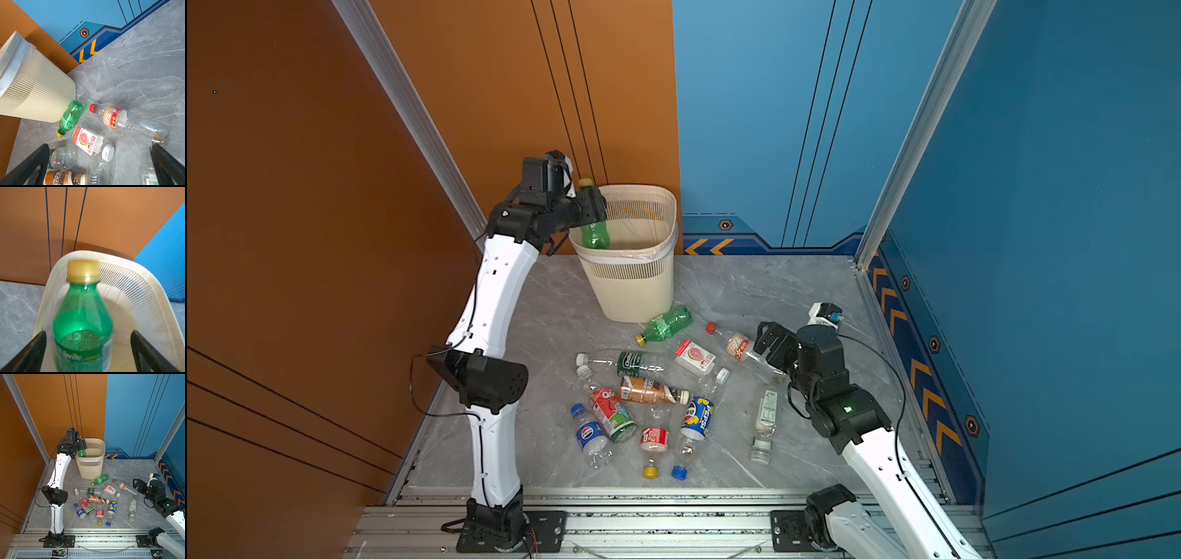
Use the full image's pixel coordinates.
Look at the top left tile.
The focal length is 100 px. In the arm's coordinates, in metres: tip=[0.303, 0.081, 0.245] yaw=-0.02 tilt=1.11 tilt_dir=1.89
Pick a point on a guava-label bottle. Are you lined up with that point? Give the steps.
Guava-label bottle: at (86, 140)
Spot straight below the gripper: (150, 153)
Offset right in the image ≈ -0.171 m
Offset up in the image ≈ 0.035 m
Image right, in the arm's axes = (cos(yaw), sin(yaw)) = (cos(-0.02), sin(-0.02)) = (1.000, -0.020)
Image up, in the arm's axes = (-sin(yaw), cos(yaw)) = (0.020, 1.000)
Move = offset right * image right + offset up * image up = -0.171 * (1.000, -0.020) + 0.035 * (0.020, 1.000) = (-0.170, 0.038) m
Goal = tip + move = (0.303, 0.081) + (-0.170, 0.038) = (0.133, 0.119) m
Length of the move = sqrt((-0.170)^2 + 0.038^2) = 0.174 m
Lined up (within 0.02 m)? 0.174 >= 0.02, so no
